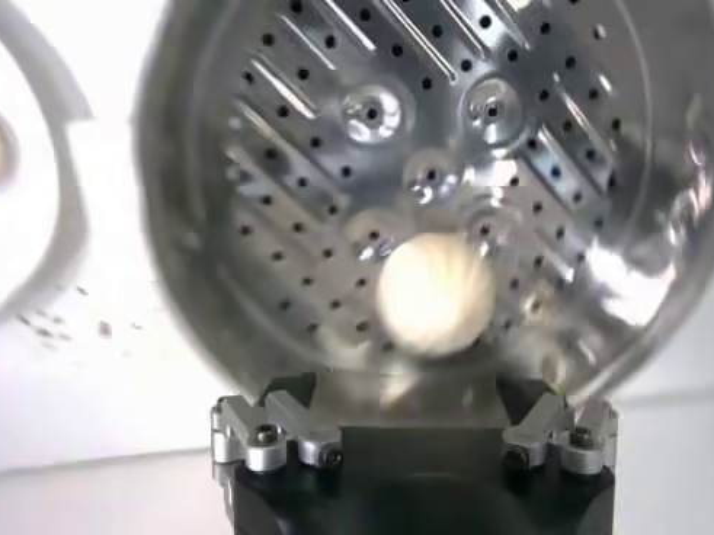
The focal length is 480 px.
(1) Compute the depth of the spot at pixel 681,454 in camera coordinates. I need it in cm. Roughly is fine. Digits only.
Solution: 43
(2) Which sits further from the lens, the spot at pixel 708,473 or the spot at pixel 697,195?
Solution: spot at pixel 708,473
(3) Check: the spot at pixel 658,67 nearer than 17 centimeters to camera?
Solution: No
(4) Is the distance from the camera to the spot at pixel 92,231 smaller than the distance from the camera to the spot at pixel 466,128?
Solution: No
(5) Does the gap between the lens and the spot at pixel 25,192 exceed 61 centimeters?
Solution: No
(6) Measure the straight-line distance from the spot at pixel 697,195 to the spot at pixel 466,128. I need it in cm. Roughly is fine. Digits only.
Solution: 14
